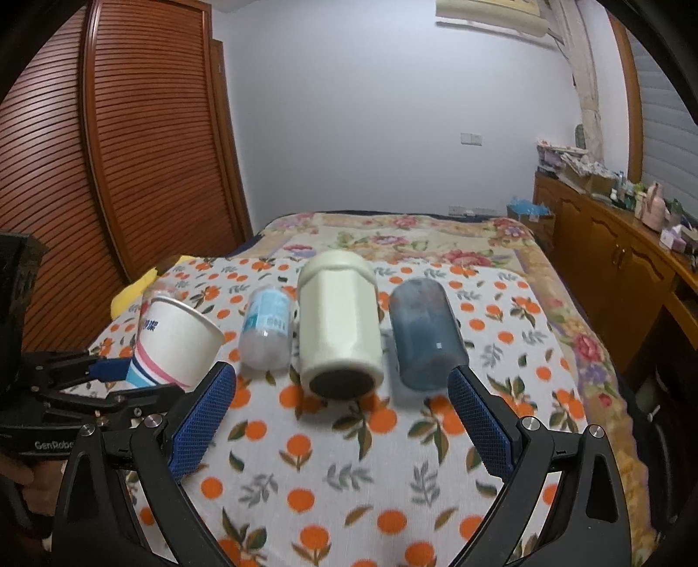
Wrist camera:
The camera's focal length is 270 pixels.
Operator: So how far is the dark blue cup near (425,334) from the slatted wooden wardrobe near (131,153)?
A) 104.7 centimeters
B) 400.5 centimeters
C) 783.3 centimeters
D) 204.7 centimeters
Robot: A)
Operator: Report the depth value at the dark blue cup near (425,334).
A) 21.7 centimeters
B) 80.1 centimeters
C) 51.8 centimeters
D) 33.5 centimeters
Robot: A)
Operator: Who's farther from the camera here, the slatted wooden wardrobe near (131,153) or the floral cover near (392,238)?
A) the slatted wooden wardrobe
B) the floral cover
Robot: B)
